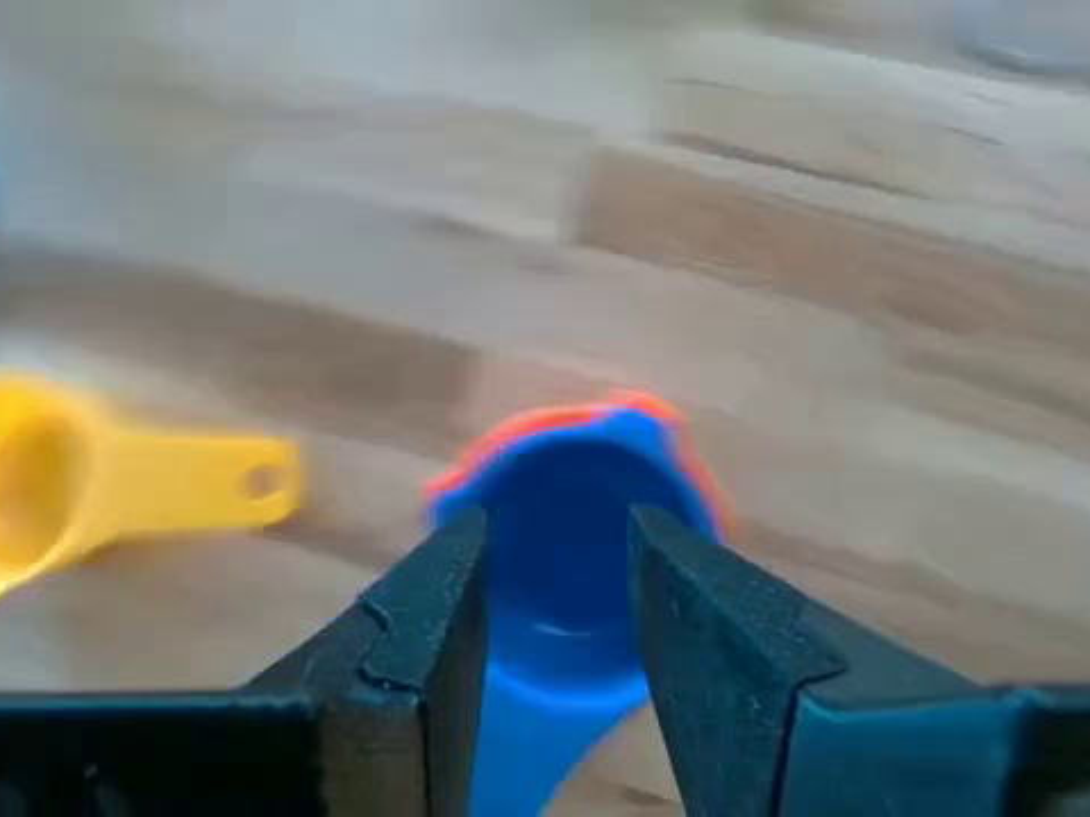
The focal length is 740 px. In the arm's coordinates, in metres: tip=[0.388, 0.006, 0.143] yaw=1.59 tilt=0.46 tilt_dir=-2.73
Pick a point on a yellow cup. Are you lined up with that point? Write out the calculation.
Yellow cup: pixel (19, 477)
Going straight down, the gripper lands at: (599, 498)
Error right in the picture: about -0.221 m
Error up in the picture: about 0.002 m
Picture right, in the arm's axes = (cos(yaw), sin(yaw)) = (cos(1.59), sin(1.59)) = (-0.019, 1.000)
Picture up, in the arm's axes = (-sin(yaw), cos(yaw)) = (-1.000, -0.019)
Move = error right * picture right + error up * picture up = -0.221 * (-0.019, 1.000) + 0.002 * (-1.000, -0.019) = (0.002, -0.221) m
Target = tip + move = (0.388, 0.006) + (0.002, -0.221) = (0.390, -0.215) m
Distance to move = sqrt(0.002^2 + (-0.221)^2) = 0.221 m
Lined up (within 0.02 m)? 0.221 >= 0.02, so no
